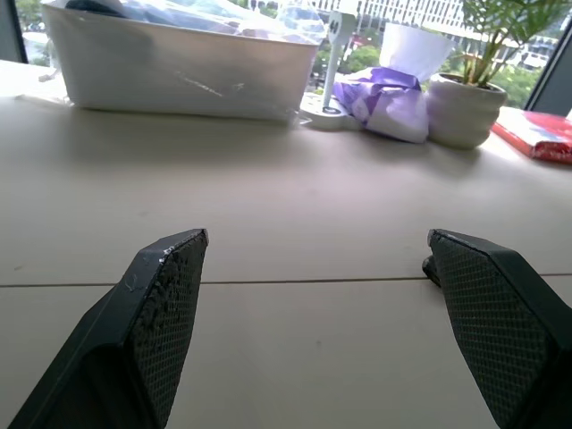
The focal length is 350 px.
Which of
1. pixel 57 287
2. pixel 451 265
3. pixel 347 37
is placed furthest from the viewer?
pixel 347 37

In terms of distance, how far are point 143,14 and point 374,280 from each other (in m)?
0.367

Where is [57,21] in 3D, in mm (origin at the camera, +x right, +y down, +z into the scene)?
(-219, -185, 334)

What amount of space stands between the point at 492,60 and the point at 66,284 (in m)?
0.543

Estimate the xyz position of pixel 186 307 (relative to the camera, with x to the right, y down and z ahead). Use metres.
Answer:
(-0.024, 0.022, 0.084)

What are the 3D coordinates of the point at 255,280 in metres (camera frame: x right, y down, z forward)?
(-0.018, 0.038, 0.205)

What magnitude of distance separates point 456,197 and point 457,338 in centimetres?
29.3

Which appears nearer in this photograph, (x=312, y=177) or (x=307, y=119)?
(x=312, y=177)

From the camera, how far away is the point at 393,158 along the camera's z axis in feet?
1.382

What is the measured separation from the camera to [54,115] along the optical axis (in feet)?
1.195

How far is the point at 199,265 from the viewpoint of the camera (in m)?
0.096

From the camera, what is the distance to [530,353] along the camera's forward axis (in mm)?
62

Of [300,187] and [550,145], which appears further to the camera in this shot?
[550,145]

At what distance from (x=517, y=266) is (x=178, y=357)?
0.243 ft

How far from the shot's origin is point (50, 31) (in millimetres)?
343

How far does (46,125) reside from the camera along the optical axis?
0.342 meters

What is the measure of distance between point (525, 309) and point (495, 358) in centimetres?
1.5

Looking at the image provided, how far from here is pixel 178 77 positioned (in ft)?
1.264

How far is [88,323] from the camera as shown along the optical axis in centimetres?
5.9

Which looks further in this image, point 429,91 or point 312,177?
point 429,91

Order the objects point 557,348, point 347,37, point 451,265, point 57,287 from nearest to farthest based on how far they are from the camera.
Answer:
point 557,348 < point 451,265 < point 57,287 < point 347,37

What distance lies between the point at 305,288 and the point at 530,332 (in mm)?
151

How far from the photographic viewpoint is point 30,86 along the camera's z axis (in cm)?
42.1
